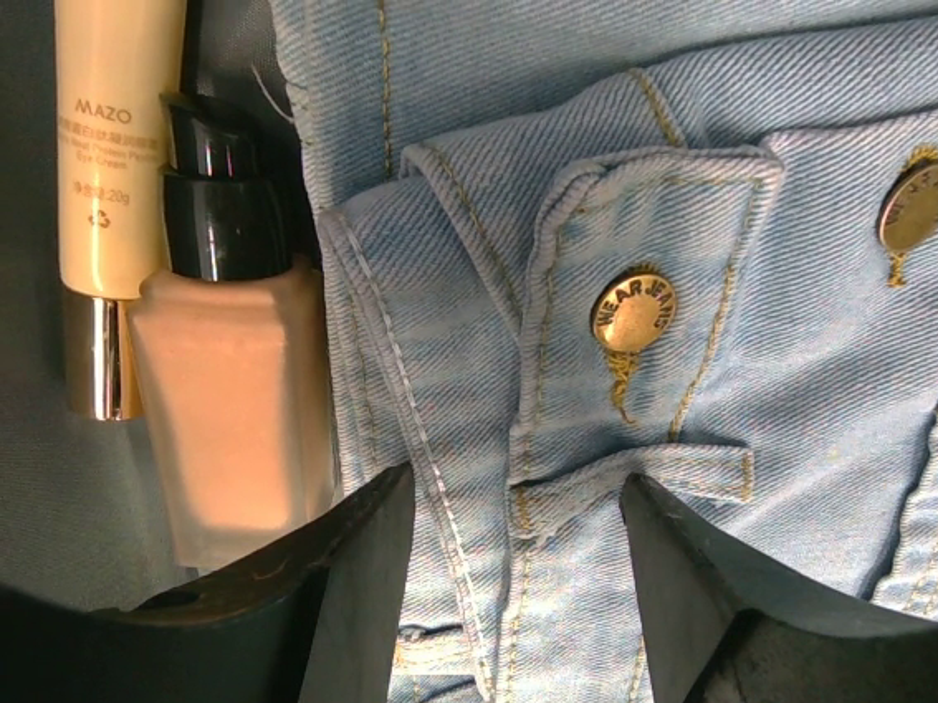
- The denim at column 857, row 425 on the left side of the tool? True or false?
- false
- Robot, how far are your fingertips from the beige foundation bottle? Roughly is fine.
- I estimate 0.07 m.
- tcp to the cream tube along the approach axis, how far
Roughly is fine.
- I'd say 0.04 m.
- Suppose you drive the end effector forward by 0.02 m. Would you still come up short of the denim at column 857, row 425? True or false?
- false
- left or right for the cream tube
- That's left.
